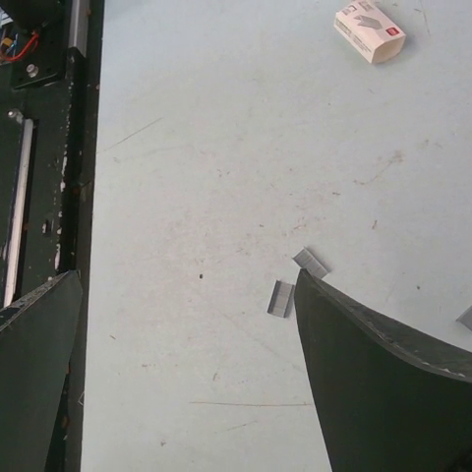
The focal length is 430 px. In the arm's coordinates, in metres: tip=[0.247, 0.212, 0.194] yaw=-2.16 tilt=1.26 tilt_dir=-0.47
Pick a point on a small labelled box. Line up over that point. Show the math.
Small labelled box: at (370, 31)
Spot straight below the gripper: (268, 339)
Gap right in the picture ≈ 0.101 m
Gap up in the picture ≈ 0.234 m
Picture right, in the arm's axes = (cos(yaw), sin(yaw)) = (cos(-2.16), sin(-2.16)) = (-0.556, -0.831)
Picture up, in the arm's axes = (-sin(yaw), cos(yaw)) = (0.831, -0.556)
Move = gap right × picture right + gap up × picture up = 0.101 × (-0.556, -0.831) + 0.234 × (0.831, -0.556) = (0.138, -0.214) m
Target = tip + move = (0.247, 0.212) + (0.138, -0.214) = (0.385, -0.002) m
Length of the move = √(0.138² + (-0.214)²) = 0.255 m
Already lined up (within 0.02 m)? 0.255 ≥ 0.02, so no
